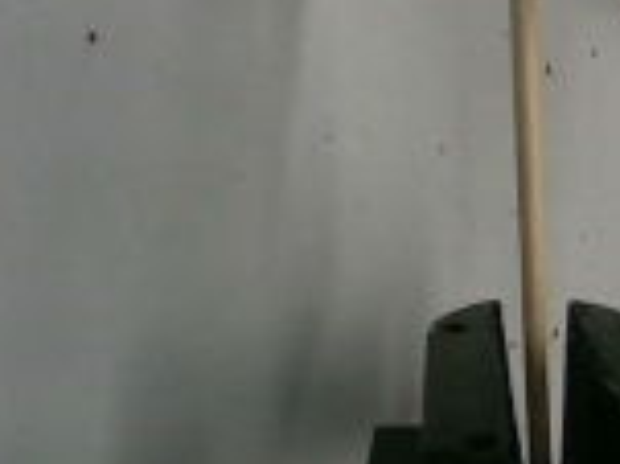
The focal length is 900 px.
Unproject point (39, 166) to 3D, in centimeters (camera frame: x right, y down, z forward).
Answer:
(-2.6, -0.6, 9.4)

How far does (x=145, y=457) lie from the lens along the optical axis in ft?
0.319

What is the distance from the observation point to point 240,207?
0.105 metres

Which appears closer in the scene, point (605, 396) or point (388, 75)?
point (605, 396)

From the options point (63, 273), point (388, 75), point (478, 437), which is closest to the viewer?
point (478, 437)

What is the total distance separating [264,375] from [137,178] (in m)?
0.026

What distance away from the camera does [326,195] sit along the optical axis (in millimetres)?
111

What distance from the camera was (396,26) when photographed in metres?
0.118

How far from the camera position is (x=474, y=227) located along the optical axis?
123 mm

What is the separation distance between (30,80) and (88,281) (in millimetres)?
20

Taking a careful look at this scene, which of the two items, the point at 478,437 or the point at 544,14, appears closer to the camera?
the point at 478,437

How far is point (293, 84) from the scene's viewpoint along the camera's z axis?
0.110m

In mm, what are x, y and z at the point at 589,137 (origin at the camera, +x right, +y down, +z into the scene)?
(44, -15, 137)

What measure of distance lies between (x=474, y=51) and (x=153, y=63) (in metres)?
0.047

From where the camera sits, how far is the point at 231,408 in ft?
0.337

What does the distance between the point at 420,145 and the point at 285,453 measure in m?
0.044

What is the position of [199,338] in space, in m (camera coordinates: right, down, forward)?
(-0.012, 0.012, 0.101)

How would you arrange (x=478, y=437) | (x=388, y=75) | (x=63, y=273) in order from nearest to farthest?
(x=478, y=437) → (x=63, y=273) → (x=388, y=75)

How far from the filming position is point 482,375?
0.267 ft

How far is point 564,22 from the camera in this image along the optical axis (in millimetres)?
135

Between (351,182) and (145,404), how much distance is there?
0.037 m
